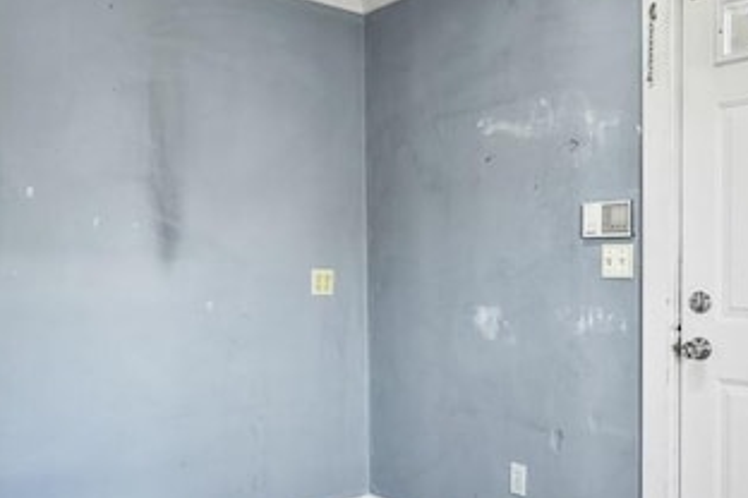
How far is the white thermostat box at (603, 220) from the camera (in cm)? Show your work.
Edges: (580, 219), (634, 219)
Physical size ≈ 19.1 cm
Apparent size = 634 − 580 = 54 px
Focal length ≈ 770 px
Depth = focal length × physical size / apparent size = 770 × 19.1 / 54 = 272.4 cm
